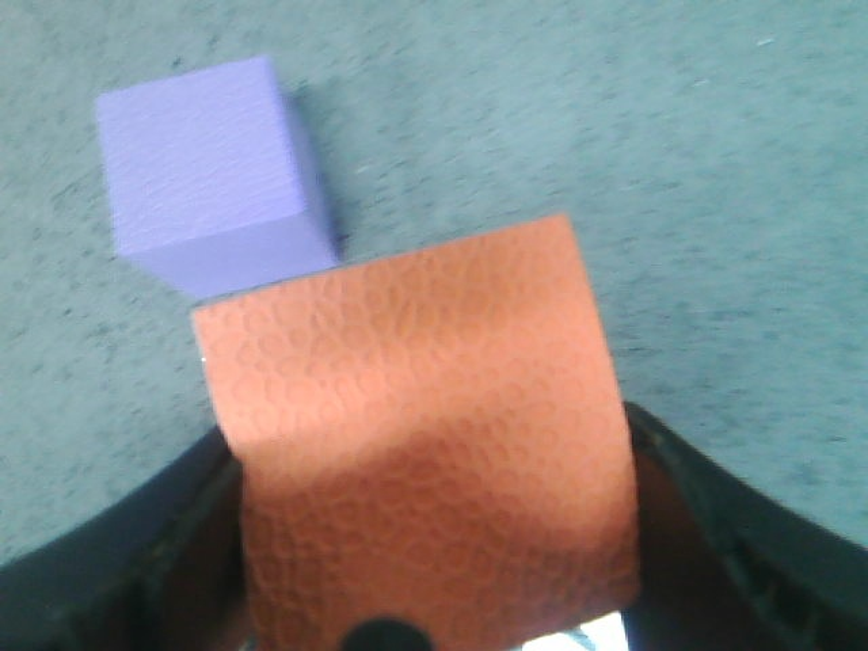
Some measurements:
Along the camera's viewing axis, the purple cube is 21.7 centimeters out.
